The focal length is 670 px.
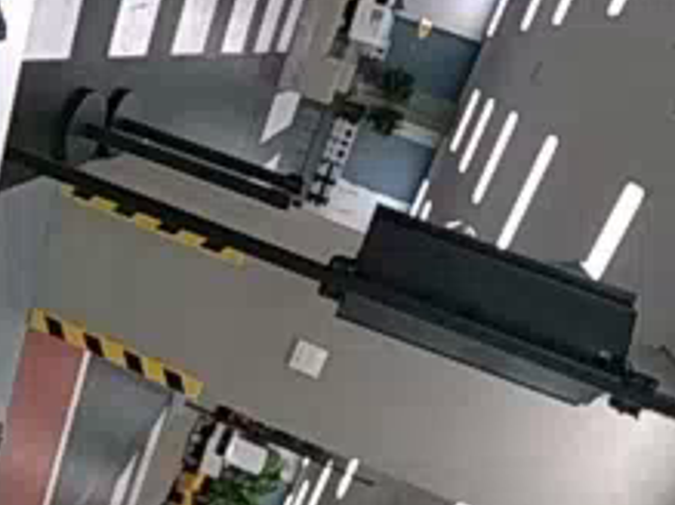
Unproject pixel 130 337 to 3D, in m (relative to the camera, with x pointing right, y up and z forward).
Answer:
(-0.838, -0.344, 2.626)

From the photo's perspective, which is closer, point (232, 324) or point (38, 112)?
point (38, 112)

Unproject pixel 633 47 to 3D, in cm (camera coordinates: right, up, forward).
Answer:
(223.7, 157.9, 538.1)

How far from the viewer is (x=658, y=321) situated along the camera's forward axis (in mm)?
3474

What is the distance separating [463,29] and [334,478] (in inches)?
310.94

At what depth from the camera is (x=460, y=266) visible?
176.9 centimetres

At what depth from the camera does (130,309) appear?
259.2cm

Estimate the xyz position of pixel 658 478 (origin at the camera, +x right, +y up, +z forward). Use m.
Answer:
(1.135, -0.813, 2.583)

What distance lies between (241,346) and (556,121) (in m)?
5.133

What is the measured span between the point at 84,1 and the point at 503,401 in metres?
2.063

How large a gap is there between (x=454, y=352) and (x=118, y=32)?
174.4 centimetres

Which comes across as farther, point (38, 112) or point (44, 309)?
point (44, 309)

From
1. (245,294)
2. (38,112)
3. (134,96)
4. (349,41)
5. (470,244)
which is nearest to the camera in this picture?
(470,244)

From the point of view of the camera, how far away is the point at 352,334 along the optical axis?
254.9cm

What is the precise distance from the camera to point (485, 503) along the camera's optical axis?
267.5 cm

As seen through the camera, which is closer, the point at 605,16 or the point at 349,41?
the point at 605,16

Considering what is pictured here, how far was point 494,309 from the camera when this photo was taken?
175.4 cm

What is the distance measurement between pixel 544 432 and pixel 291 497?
26.047 feet

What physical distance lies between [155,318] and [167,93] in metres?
1.352

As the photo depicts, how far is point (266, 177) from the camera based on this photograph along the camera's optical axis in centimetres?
261.3

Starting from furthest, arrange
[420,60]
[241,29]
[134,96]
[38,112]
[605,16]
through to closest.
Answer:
1. [420,60]
2. [605,16]
3. [241,29]
4. [134,96]
5. [38,112]

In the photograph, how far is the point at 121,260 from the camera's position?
99.94 inches

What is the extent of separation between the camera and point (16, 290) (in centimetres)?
243.7
